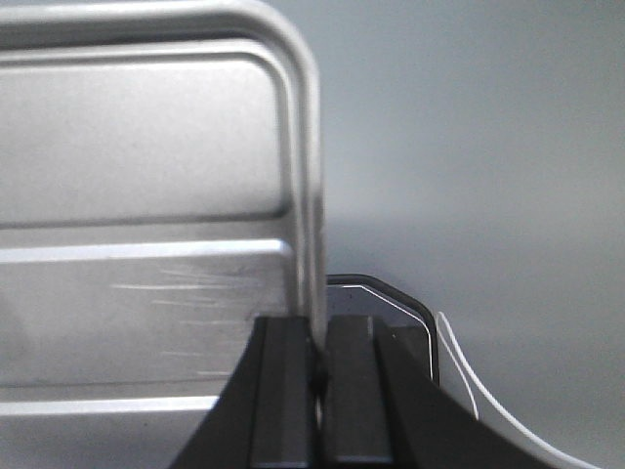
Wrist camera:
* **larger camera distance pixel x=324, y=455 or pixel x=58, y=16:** Pixel x=58, y=16
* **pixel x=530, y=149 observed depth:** 916mm
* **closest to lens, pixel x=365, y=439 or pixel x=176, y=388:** Pixel x=365, y=439
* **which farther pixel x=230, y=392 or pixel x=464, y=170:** Pixel x=464, y=170
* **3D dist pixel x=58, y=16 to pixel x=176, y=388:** 99mm
